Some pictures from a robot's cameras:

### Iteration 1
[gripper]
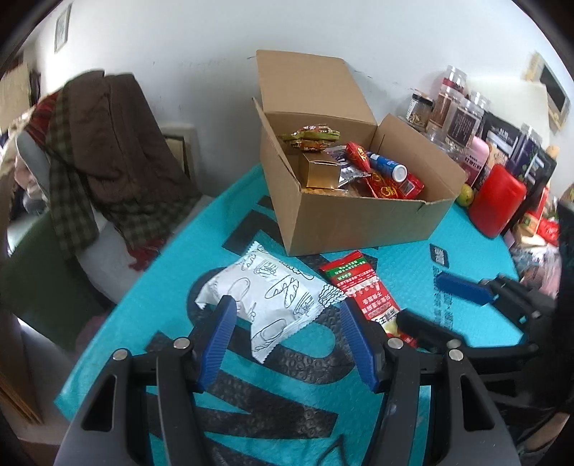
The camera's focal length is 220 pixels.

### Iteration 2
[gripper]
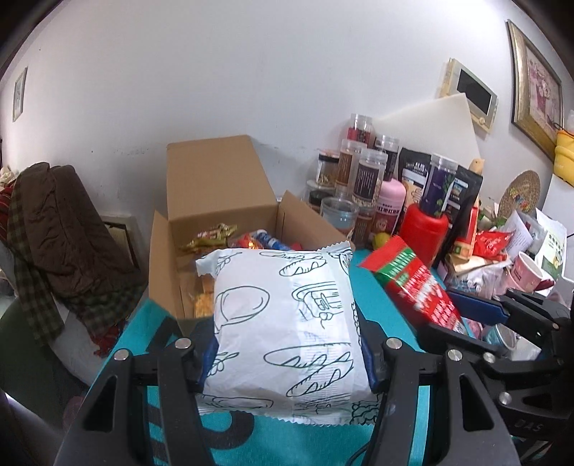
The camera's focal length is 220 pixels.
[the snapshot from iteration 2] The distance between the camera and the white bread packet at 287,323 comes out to 0.075m.
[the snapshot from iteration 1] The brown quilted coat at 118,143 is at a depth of 0.458m.
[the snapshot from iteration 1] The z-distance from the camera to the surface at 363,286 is 0.216m.
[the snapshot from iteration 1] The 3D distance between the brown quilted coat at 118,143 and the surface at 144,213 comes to 0.239m.
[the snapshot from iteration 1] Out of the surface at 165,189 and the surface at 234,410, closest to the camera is the surface at 234,410.
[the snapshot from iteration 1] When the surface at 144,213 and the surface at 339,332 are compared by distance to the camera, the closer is the surface at 339,332.
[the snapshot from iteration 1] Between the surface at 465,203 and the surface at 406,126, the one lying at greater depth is the surface at 465,203.
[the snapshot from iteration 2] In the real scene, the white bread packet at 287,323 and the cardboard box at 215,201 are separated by 0.392m, point to point.
